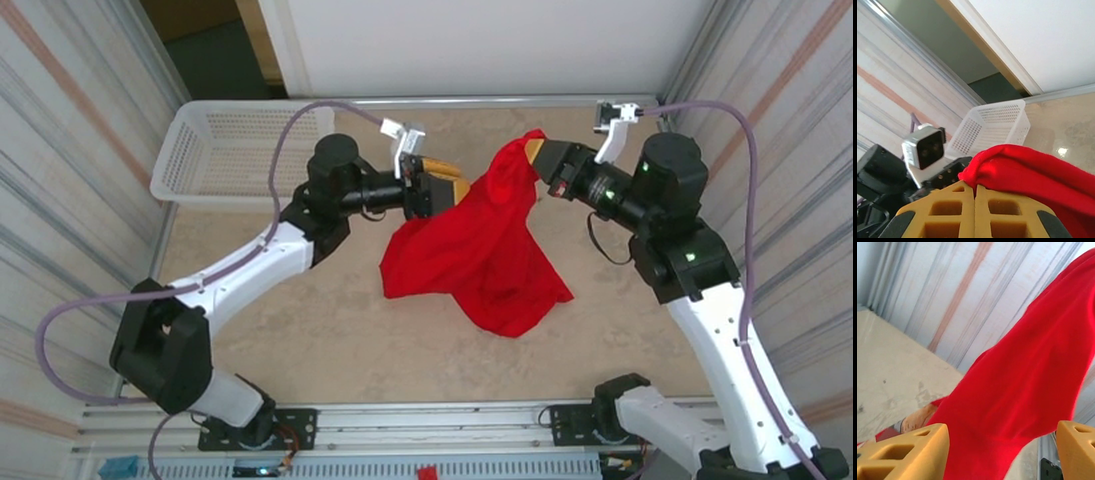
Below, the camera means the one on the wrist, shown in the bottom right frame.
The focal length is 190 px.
Ignoring sideways offset, the red t-shirt @ (1041,365) is ahead of the fingertips along the gripper's axis by four centimetres.
In the wrist camera frame, the gripper points at the red t-shirt @ (1041,365) by going up.
